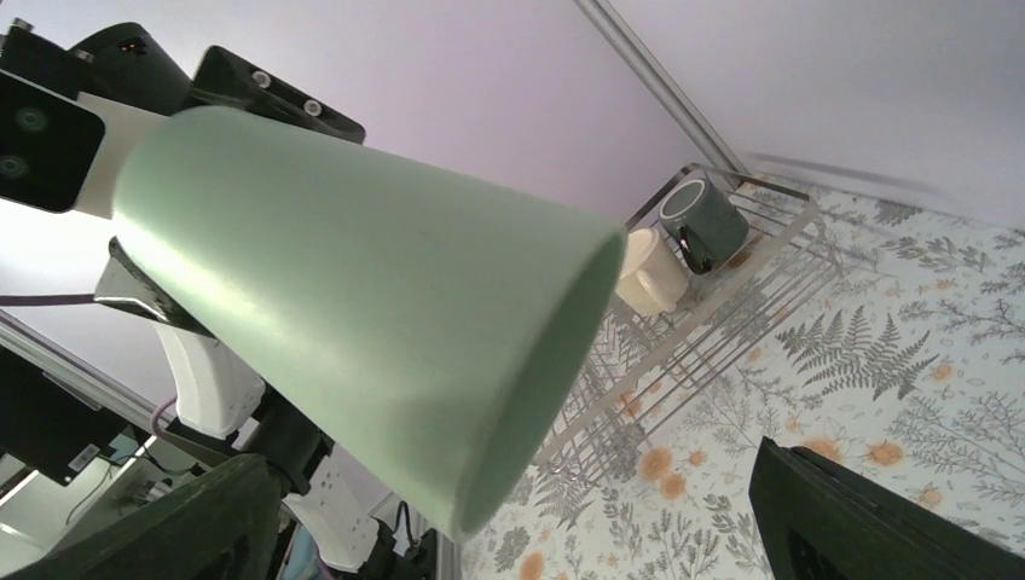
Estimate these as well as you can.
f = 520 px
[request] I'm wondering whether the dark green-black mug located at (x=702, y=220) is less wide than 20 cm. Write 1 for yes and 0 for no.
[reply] 1
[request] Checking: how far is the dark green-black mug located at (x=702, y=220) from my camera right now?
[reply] 66.6 cm
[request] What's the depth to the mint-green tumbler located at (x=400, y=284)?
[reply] 10.2 cm
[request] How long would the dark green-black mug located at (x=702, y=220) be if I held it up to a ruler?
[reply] 12.2 cm
